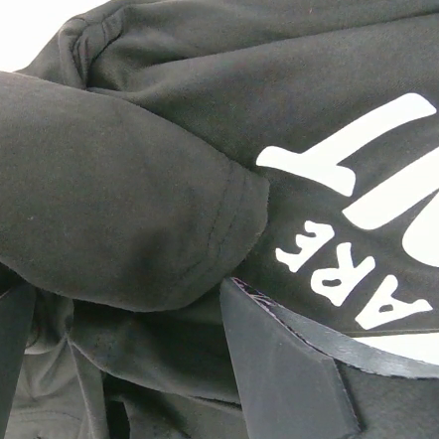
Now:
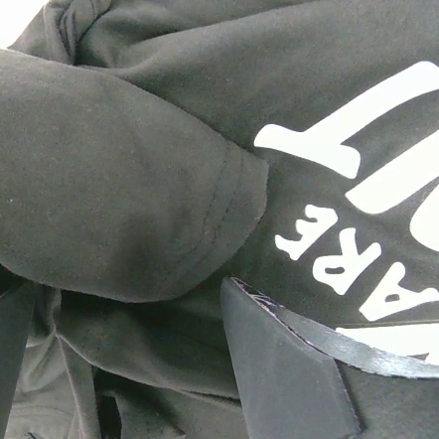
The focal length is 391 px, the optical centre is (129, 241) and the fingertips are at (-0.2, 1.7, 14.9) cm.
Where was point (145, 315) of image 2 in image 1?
[153, 324]
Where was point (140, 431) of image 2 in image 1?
[148, 435]
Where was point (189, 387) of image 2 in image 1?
[194, 393]
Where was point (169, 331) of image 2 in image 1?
[176, 339]
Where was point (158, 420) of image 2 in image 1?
[164, 424]
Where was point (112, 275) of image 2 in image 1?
[122, 286]
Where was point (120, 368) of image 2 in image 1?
[129, 374]
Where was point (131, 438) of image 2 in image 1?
out of view
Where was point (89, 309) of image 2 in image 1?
[100, 318]
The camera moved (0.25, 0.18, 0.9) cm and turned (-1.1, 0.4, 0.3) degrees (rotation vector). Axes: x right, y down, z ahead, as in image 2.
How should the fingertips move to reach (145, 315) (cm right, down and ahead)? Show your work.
Same point in image 1: (153, 324)
Lens distortion: small
Without the rotation = (153, 324) rotated by (1.1, -0.4, -0.3) degrees = (151, 316)
Disparity in x = 151 - 145 = 6 px, too small to triangulate
Depth by eye ≈ 15.1 cm
Right of the camera = (x - centre x) × depth / focal length = (145 - 129) × 15.1 / 391 = 0.6 cm
Down from the camera = (y - centre y) × depth / focal length = (315 - 241) × 15.1 / 391 = 2.9 cm
From the fingertips = (right, down, depth) - fingertips = (0.6, 2.9, 15.1) - (-0.2, 1.7, 14.9) = (0.8, 1.2, 0.2) cm
Would the fingertips close on that exact spot? yes
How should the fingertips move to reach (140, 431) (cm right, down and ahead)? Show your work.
Same point in image 1: (148, 435)
Lens distortion: small
Without the rotation = (148, 435) rotated by (1.1, -0.4, -0.3) degrees = (146, 426)
Disparity in x = 146 - 140 = 6 px, too small to triangulate
Depth by eye ≈ 15.7 cm
Right of the camera = (x - centre x) × depth / focal length = (140 - 129) × 15.7 / 391 = 0.4 cm
Down from the camera = (y - centre y) × depth / focal length = (431 - 241) × 15.7 / 391 = 7.6 cm
From the fingertips = (right, down, depth) - fingertips = (0.4, 7.6, 15.7) - (-0.2, 1.7, 14.9) = (0.6, 5.9, 0.8) cm
Would the fingertips close on that exact spot? no
